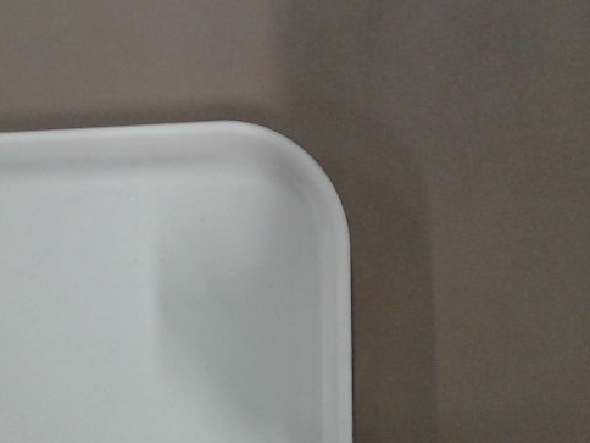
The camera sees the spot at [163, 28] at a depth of 0.168 m.
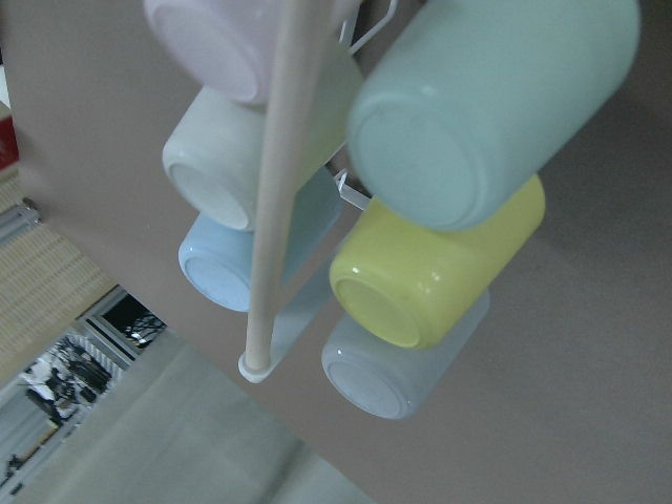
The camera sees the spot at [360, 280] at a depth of 0.203 m.
